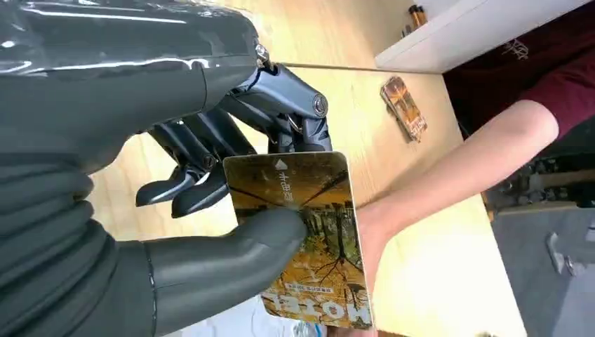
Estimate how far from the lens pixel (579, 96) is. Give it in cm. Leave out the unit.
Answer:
48.6
